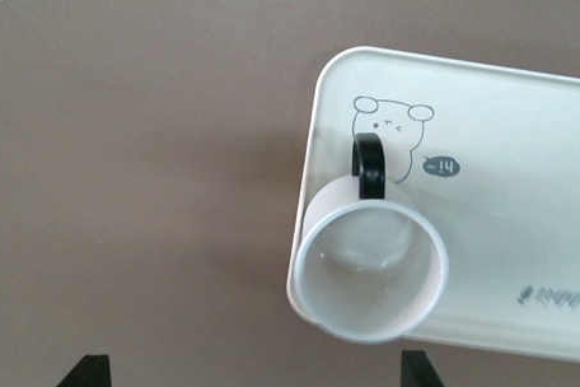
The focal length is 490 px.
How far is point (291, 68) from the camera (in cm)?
36.1
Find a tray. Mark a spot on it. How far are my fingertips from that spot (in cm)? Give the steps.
Where the fingertips would meet: at (259, 363), depth ≈ 16.4 cm
Tray: at (541, 197), depth ≈ 38.0 cm
Ahead = object depth - fingertip depth = 38.0 - 16.4 = 21.6 cm
Right of the fingertips ≈ 20.5 cm
Down from the fingertips ≈ -4.6 cm
Distance = sqrt(ahead^2 + right^2 + down^2) = sqrt(21.6^2 + 20.5^2 + (-4.6)^2) = 30.1 cm
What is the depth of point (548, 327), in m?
0.409
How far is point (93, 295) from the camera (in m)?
0.412
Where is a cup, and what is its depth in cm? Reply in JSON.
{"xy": [372, 275], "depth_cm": 38.5}
